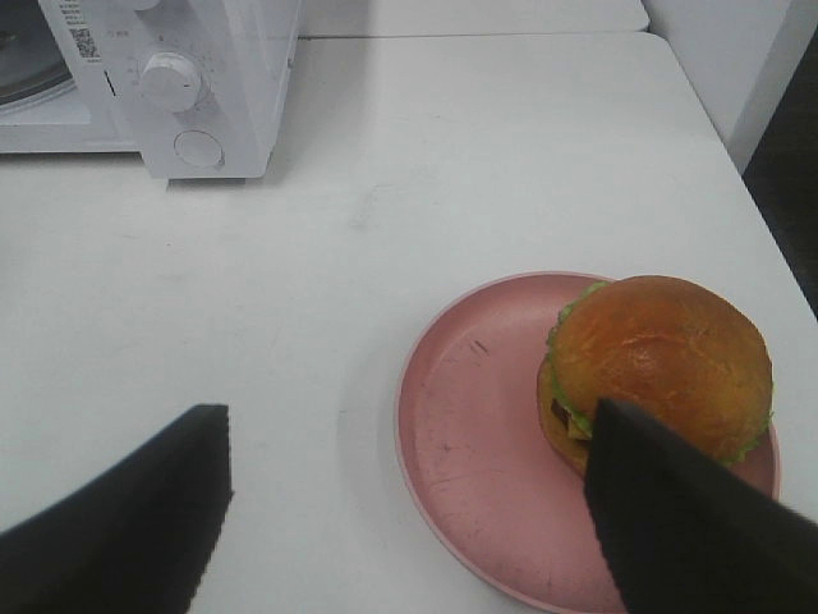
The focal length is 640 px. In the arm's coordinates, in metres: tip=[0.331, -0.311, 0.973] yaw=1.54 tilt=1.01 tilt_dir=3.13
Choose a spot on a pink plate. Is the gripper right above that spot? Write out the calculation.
Pink plate: at (467, 448)
Spot straight below the gripper: below the image
Gap right in the image ≈ 0.034 m
Gap up in the image ≈ 0.099 m
Image right, in the arm's axes = (cos(yaw), sin(yaw)) = (cos(1.54), sin(1.54)) = (0.031, 1.000)
Image up, in the arm's axes = (-sin(yaw), cos(yaw)) = (-1.000, 0.031)
Move = gap right * image right + gap up * image up = 0.034 * (0.031, 1.000) + 0.099 * (-1.000, 0.031) = (-0.098, 0.037) m
Goal = tip + move = (0.331, -0.311) + (-0.098, 0.037) = (0.233, -0.274) m
Distance to move = sqrt((-0.098)^2 + 0.037^2) = 0.105 m
Lined up (within 0.02 m)? 0.105 >= 0.02, so no
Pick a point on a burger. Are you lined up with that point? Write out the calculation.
Burger: at (661, 366)
Spot straight below the gripper: below the image
Gap right in the image ≈ 0.118 m
Gap up in the image ≈ 0.100 m
Image right, in the arm's axes = (cos(yaw), sin(yaw)) = (cos(1.54), sin(1.54)) = (0.031, 1.000)
Image up, in the arm's axes = (-sin(yaw), cos(yaw)) = (-1.000, 0.031)
Move = gap right * image right + gap up * image up = 0.118 * (0.031, 1.000) + 0.100 * (-1.000, 0.031) = (-0.096, 0.121) m
Goal = tip + move = (0.331, -0.311) + (-0.096, 0.121) = (0.235, -0.190) m
Distance to move = sqrt((-0.096)^2 + 0.121^2) = 0.154 m
Lined up (within 0.02 m)? 0.154 >= 0.02, so no
